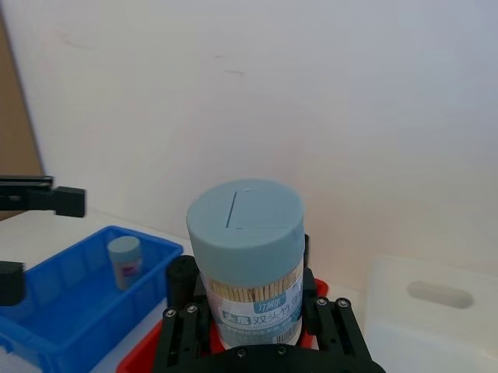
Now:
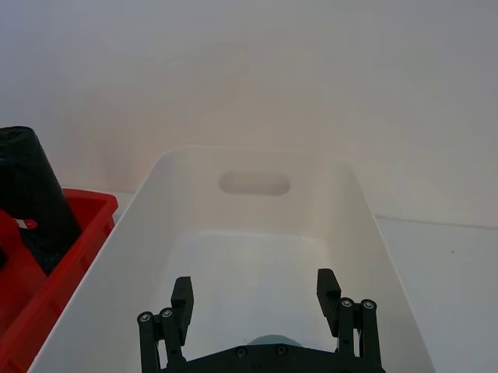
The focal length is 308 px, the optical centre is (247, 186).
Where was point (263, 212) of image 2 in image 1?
[444, 320]
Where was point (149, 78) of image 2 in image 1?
[358, 199]
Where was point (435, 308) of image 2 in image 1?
out of view
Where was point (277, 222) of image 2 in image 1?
[457, 332]
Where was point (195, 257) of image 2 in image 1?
[382, 346]
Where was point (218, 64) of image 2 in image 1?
[418, 198]
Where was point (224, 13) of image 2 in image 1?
[433, 167]
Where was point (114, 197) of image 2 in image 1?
[327, 284]
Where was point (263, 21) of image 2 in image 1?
[464, 175]
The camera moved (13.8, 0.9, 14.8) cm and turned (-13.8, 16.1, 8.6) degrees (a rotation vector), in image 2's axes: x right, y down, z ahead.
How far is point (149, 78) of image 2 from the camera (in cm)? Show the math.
In image 1: (358, 199)
Lens distortion: small
Without the rotation = (358, 199) rotated by (13.8, -16.1, -8.6) degrees = (264, 115)
Parallax in x = 264 - 149 = 115 px
Pixels from centre = 264 - 247 = 17 px
Depth = (focal length · move right - pixels from centre · move ahead) / parallax = (308 · 13.8 - 17 · 14.8) / 115 = (4250.4 - 251.6) / 115 = 3998.8 / 115 = 34.8 cm
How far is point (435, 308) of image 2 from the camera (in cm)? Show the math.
In image 1: out of view, so can't triangulate
Depth by eye ≈ 30.3 cm
